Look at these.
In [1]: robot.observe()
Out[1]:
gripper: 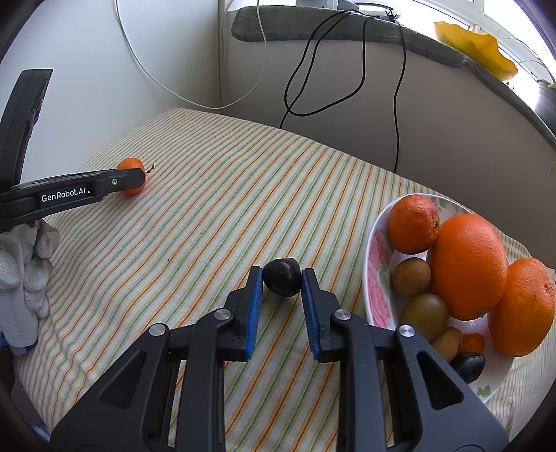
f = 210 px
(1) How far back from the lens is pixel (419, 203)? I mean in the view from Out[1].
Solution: 11.2 cm
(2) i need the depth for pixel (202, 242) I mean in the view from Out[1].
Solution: 15.4 cm
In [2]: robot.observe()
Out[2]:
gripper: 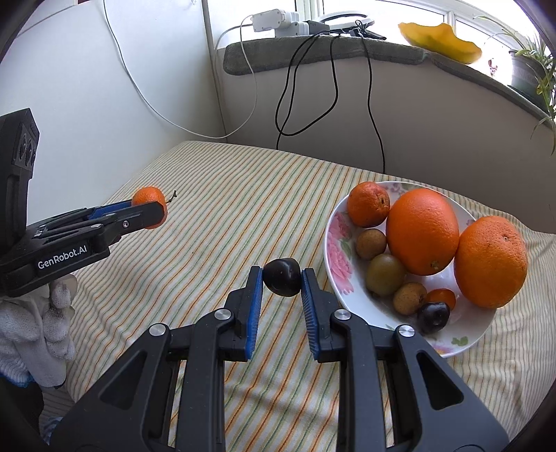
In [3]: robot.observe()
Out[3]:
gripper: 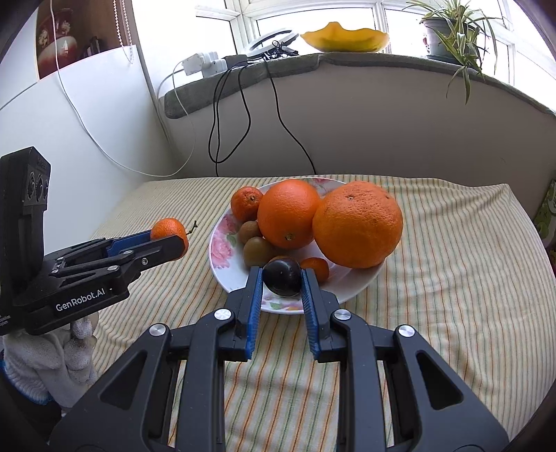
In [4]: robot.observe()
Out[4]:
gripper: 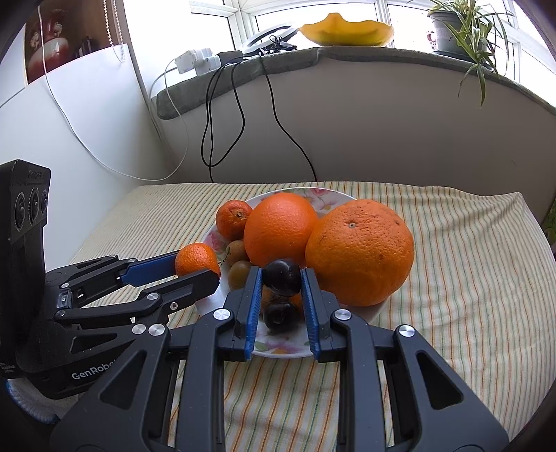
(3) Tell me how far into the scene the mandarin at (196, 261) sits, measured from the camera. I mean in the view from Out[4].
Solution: 13.6 cm
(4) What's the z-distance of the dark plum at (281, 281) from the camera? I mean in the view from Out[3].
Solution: 11.4 cm
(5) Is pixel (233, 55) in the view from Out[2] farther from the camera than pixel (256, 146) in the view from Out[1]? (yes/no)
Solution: yes
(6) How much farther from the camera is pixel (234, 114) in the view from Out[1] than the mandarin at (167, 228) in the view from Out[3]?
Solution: 29.1 cm
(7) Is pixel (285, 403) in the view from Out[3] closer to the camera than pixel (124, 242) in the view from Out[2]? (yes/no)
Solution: yes
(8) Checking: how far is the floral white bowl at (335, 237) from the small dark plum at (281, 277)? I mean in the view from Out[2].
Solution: 7.2 cm
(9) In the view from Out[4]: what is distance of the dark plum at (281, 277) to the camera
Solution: 11.4 cm
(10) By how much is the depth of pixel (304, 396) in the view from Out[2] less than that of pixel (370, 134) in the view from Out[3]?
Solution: 28.4 cm
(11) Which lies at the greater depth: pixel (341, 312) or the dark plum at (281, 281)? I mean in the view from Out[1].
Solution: the dark plum at (281, 281)
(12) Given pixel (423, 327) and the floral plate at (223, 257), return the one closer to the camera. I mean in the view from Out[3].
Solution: pixel (423, 327)
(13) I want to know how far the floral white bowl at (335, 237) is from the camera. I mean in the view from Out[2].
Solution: 16.8 cm
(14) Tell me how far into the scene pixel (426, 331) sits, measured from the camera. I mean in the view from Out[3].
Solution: 12.7 cm
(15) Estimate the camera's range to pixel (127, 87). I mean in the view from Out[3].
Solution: 38.0 cm
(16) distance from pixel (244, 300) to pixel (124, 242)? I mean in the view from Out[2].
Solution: 22.7 cm
